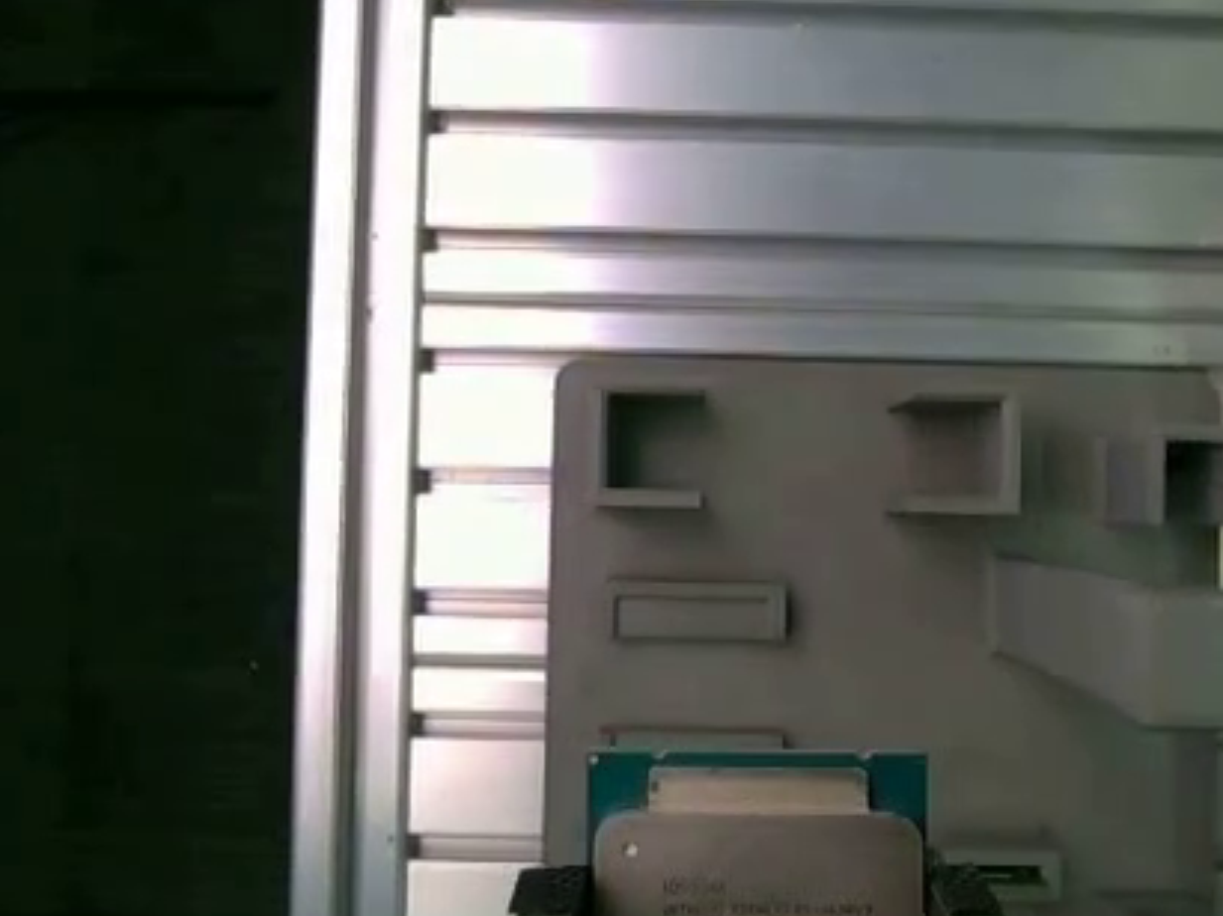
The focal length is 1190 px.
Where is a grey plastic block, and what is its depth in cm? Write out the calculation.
Location: (1173, 658)
Edge pixels: (1118, 709), (1137, 583)
Apparent size = √((1137 - 1118)² + (709 - 583)²) = 127 px
Real size ≈ 2.8 cm
Distance = focal length · real size / apparent size = 1190 · 2.8 / 127 = 26.2 cm
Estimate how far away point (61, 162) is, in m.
1.216
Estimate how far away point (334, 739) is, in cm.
38.4
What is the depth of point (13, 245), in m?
1.213
